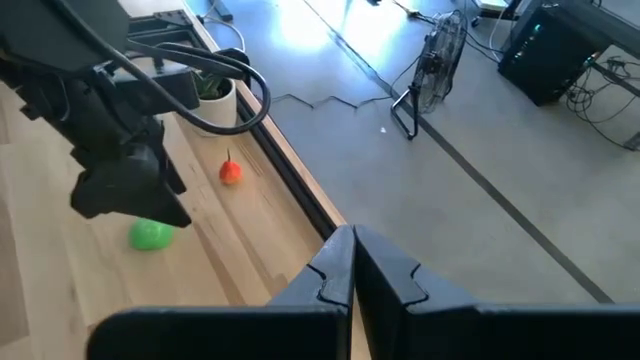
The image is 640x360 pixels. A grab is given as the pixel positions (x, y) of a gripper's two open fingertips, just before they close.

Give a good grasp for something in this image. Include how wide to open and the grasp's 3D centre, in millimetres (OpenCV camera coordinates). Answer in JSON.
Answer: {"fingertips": [[212, 178], [247, 175]], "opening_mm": 49, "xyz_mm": [-138, -6, 466]}

